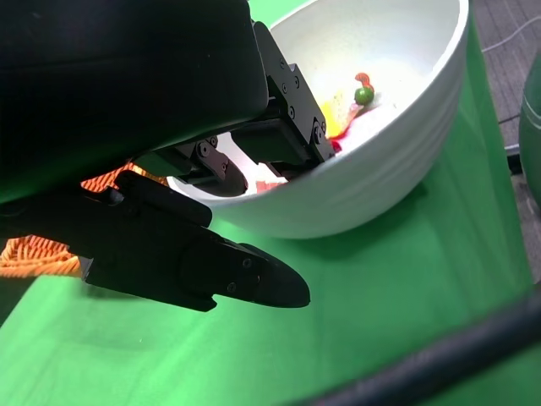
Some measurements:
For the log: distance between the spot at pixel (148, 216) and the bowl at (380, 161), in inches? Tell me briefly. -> ~3.7 inches
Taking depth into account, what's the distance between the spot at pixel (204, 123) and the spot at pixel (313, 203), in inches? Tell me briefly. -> Around 3.3 inches.
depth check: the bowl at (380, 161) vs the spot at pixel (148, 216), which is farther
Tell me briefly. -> the bowl at (380, 161)
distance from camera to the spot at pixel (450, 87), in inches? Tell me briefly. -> 5.5 inches, roughly.
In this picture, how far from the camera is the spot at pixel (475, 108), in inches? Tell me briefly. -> About 16.1 inches from the camera.
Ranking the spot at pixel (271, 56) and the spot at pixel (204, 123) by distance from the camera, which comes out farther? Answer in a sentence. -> The spot at pixel (271, 56) is the farther one.
